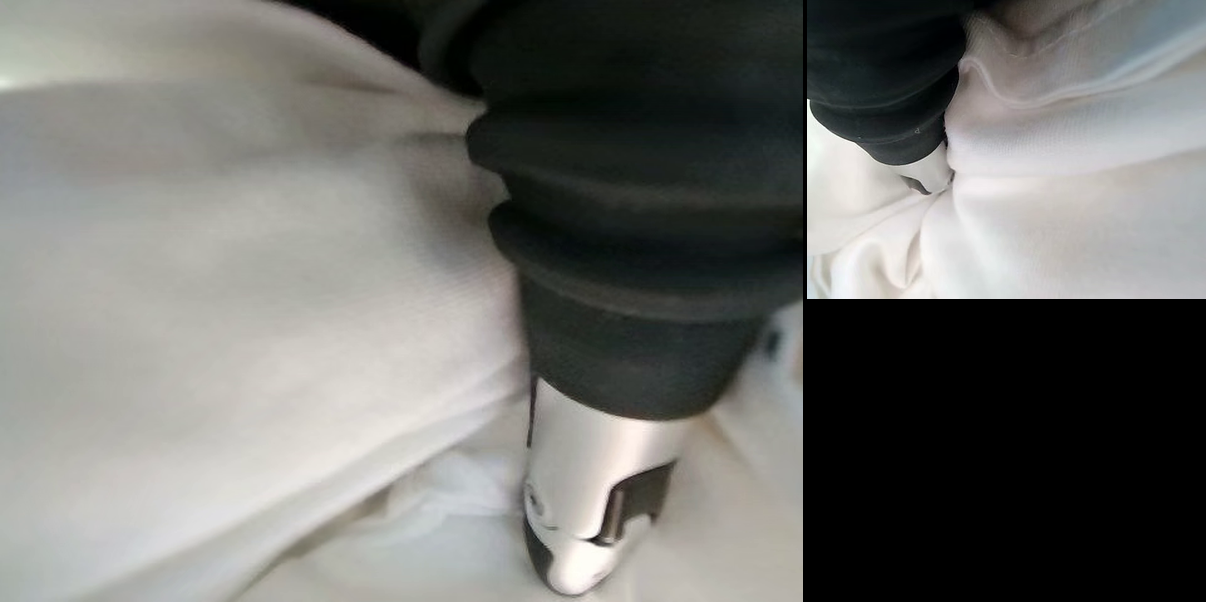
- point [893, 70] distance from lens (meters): 0.058
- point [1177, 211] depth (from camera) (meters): 0.078
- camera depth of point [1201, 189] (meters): 0.066
